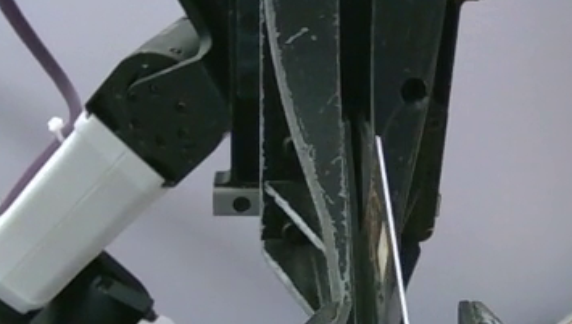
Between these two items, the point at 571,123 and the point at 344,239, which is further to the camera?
the point at 571,123

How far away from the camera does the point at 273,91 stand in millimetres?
220

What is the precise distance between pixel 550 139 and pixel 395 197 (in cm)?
56.2

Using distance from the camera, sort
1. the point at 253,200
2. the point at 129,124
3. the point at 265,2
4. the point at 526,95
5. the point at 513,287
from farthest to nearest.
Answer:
the point at 513,287 > the point at 526,95 > the point at 129,124 > the point at 253,200 > the point at 265,2

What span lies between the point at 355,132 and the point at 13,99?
0.627 m

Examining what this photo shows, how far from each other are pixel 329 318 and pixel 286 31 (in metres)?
0.098

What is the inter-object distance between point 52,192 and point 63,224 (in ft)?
0.071

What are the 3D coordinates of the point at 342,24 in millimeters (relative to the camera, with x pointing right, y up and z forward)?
(17, 39, 203)

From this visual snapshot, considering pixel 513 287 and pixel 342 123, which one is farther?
pixel 513 287

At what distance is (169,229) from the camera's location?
76.8cm

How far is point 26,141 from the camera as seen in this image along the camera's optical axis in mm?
766

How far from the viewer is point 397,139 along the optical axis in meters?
0.192

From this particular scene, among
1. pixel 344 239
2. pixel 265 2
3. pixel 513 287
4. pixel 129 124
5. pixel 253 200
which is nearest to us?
pixel 344 239

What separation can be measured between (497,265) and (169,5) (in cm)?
42.9

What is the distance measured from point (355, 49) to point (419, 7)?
2.2 cm

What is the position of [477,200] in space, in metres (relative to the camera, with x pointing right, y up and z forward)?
(0.204, -0.041, 0.723)

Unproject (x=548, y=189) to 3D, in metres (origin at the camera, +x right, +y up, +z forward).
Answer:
(0.278, -0.029, 0.709)

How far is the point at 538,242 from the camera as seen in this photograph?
729 mm

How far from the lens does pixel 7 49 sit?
73.4cm

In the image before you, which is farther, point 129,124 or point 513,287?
point 513,287

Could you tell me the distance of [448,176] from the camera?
0.720 m

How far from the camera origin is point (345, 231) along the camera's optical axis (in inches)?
7.12

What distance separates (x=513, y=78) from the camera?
677 mm
